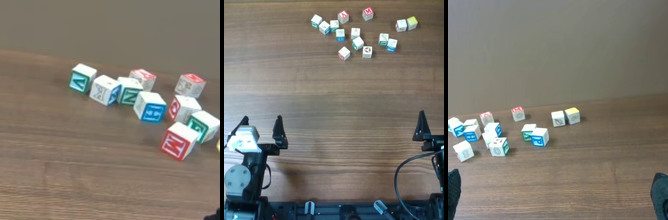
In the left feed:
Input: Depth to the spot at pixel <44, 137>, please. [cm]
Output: Depth: 42.1 cm.
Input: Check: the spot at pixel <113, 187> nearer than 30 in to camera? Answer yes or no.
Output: yes
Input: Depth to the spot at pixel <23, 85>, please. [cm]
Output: 50.9 cm from the camera.
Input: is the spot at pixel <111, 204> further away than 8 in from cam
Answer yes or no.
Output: yes
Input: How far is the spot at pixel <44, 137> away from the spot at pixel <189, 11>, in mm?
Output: Estimated: 364 mm.
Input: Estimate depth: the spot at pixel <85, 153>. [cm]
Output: The depth is 42.0 cm.
